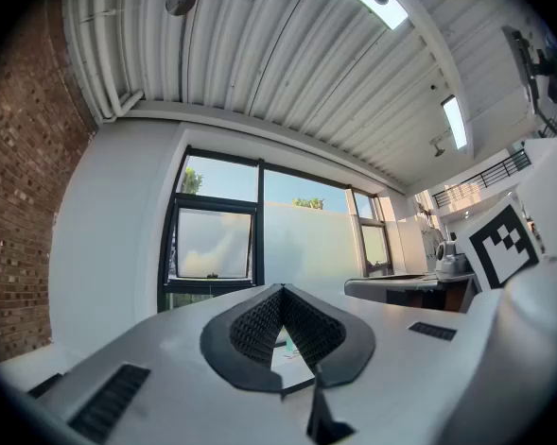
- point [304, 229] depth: 1831 millimeters
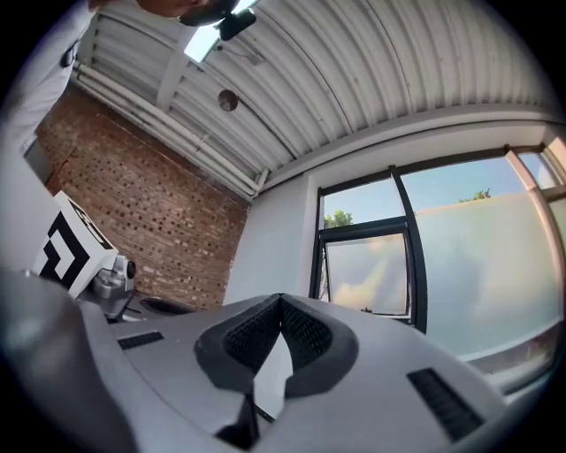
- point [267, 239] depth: 1577 millimeters
